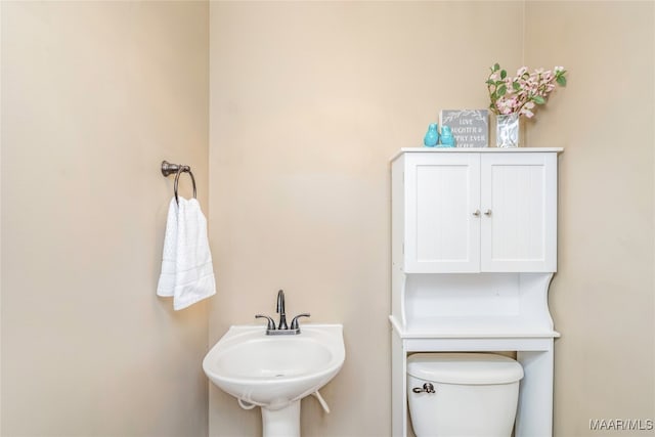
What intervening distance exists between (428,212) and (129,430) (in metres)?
1.30

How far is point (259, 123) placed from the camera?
1.69 meters

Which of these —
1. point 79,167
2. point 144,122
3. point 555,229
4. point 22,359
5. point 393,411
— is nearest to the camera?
point 22,359

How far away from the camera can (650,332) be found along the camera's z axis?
104 centimetres

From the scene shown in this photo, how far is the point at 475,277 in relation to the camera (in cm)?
165

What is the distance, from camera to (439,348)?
1.44 metres

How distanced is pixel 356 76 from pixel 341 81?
82mm

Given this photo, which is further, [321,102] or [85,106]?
[321,102]

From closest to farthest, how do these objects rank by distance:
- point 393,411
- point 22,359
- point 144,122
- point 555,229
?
point 22,359 → point 144,122 → point 555,229 → point 393,411

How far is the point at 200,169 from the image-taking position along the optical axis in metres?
1.59

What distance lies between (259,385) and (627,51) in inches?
65.1

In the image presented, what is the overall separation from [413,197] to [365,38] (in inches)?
34.8

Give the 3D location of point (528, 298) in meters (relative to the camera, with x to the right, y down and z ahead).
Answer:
(0.94, 0.37, 1.56)

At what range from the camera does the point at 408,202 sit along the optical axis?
1.41m

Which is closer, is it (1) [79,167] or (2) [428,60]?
(1) [79,167]

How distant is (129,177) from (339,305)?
1100 millimetres

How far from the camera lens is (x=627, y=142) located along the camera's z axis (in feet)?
3.63

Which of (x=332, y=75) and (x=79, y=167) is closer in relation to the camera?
(x=79, y=167)

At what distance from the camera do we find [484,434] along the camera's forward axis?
1.43 meters

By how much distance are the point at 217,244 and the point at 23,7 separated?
45.3 inches

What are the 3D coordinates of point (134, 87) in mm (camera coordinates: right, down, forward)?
(-624, -424, 1082)

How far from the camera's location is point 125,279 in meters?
1.03

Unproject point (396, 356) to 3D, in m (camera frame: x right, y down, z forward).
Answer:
(0.33, 0.66, 1.59)
